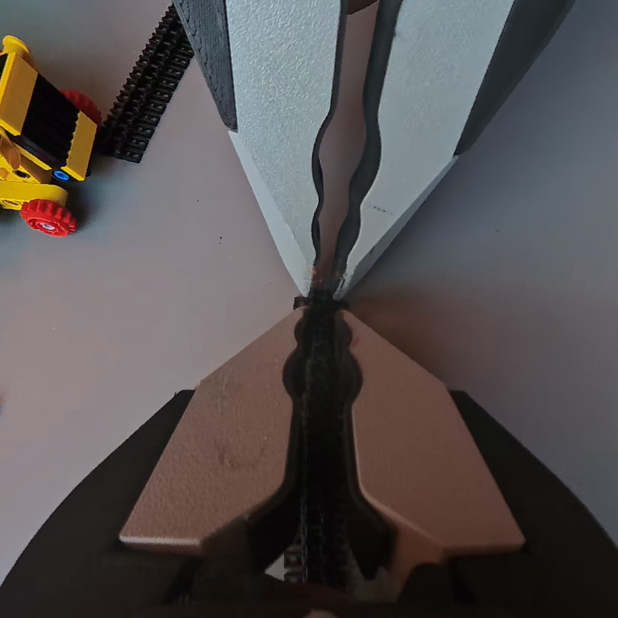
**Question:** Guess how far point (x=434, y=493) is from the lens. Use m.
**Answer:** 0.07 meters.

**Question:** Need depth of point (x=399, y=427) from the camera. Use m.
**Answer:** 0.08 meters.

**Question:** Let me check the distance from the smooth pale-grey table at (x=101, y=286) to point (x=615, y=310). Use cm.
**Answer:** 20 centimeters.

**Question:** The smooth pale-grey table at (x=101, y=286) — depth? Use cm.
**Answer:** 17 centimeters.

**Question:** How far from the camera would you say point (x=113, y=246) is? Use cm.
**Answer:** 17 centimeters.

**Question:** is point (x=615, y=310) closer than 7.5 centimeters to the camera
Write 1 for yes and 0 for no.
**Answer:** 0

